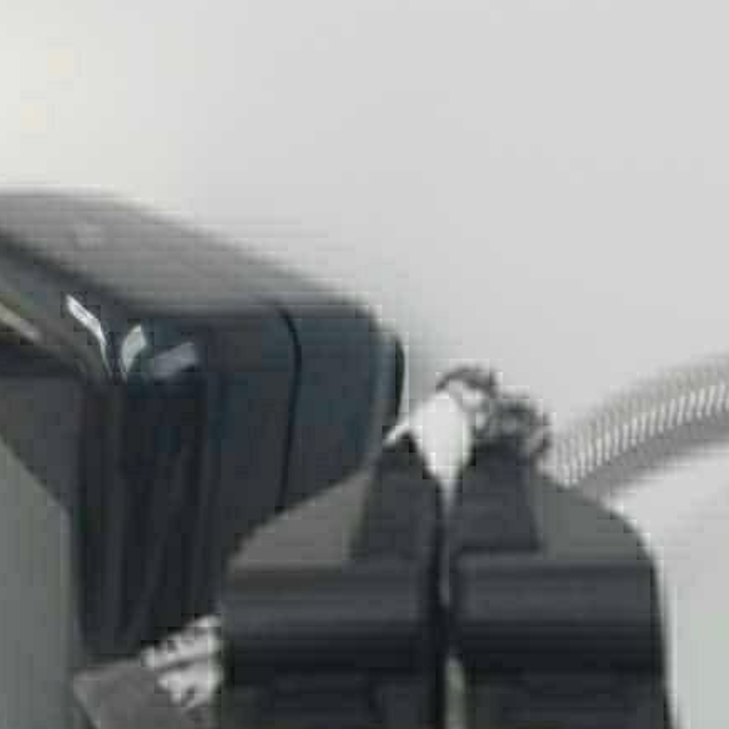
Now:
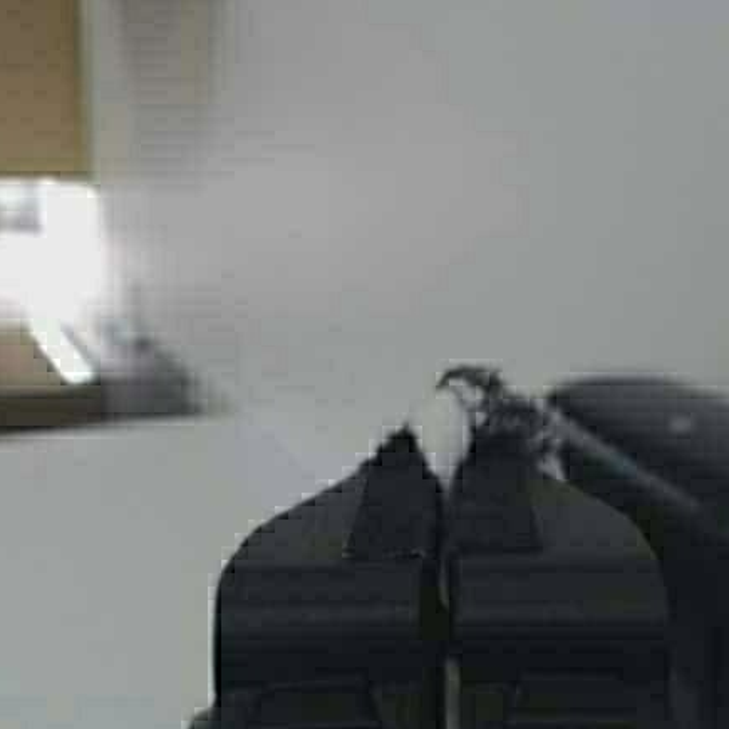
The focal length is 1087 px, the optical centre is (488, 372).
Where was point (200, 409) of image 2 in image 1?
out of view
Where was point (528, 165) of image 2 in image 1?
out of view
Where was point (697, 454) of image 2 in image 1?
[90, 266]
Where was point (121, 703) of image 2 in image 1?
out of view
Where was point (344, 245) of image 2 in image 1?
out of view
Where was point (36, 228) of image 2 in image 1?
out of view
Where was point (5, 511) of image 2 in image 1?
out of view
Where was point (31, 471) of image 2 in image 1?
out of view
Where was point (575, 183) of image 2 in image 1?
out of view
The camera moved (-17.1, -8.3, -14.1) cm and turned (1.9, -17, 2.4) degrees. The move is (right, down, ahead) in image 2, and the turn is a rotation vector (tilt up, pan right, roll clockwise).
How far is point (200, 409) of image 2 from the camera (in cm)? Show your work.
Match in image 1: out of view, so can't triangulate
Depth ≈ 213.7 cm
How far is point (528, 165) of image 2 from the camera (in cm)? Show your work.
Match in image 1: out of view, so can't triangulate
Depth ≈ 103.0 cm
